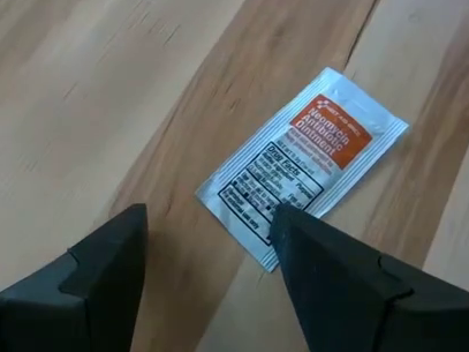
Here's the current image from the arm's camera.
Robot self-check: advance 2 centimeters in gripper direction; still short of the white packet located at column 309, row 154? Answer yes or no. no
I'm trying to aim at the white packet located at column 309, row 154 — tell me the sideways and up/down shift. right: 2.7 centimeters / up: 2.0 centimeters
